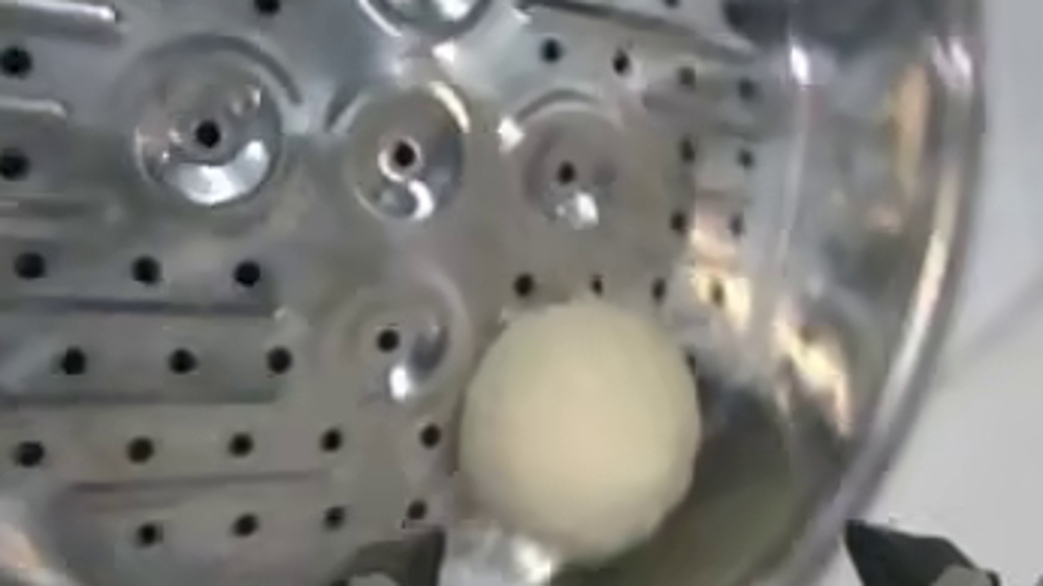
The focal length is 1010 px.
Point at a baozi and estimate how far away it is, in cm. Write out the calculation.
Location: (581, 439)
Edges: (524, 533), (647, 311)
Apparent size = √((647 - 524)² + (533 - 311)²) = 254 px
Real size ≈ 7.6 cm
Depth = focal length × real size / apparent size = 1010 × 7.6 / 254 = 30.2 cm
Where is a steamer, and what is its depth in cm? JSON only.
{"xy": [210, 140], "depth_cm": 24.7}
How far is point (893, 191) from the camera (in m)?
0.311
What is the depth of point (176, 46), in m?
0.239
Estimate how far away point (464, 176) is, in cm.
28.6
